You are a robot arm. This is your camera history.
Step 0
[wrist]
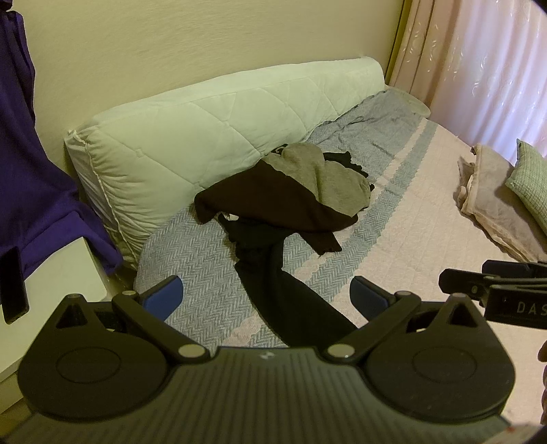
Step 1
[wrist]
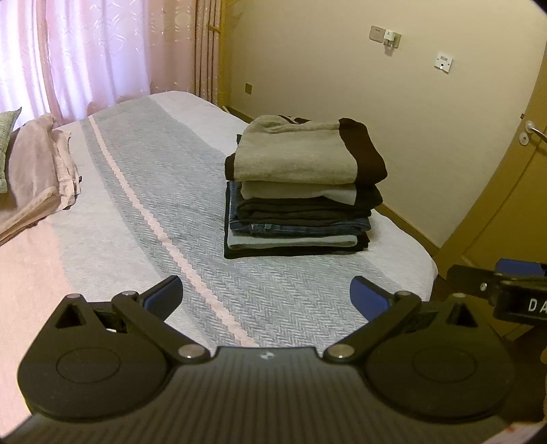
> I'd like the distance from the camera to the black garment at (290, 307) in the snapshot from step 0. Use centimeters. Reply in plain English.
The black garment at (290, 307) in the snapshot from step 0 sits about 41.8 centimeters away.
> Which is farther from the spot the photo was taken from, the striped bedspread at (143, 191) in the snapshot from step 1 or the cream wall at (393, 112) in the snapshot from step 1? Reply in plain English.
It would be the cream wall.
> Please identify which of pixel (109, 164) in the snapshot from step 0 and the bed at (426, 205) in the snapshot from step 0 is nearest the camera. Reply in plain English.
Pixel (109, 164) in the snapshot from step 0 is nearer the lens.
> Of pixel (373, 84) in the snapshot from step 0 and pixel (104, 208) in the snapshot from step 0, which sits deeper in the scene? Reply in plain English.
Pixel (373, 84) in the snapshot from step 0, by depth.
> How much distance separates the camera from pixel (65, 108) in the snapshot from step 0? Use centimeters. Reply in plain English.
Around 36.8 centimeters.
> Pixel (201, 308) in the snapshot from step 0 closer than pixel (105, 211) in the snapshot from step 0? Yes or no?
yes
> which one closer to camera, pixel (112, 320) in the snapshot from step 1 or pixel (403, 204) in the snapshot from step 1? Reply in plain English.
Pixel (112, 320) in the snapshot from step 1 is nearer the lens.
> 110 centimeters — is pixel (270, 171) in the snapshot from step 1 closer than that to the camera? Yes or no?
yes
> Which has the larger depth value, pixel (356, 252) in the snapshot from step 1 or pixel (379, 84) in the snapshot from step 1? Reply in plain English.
Pixel (379, 84) in the snapshot from step 1 is more distant.
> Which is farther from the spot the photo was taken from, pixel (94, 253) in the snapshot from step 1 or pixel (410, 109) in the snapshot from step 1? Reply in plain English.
Pixel (410, 109) in the snapshot from step 1, by depth.
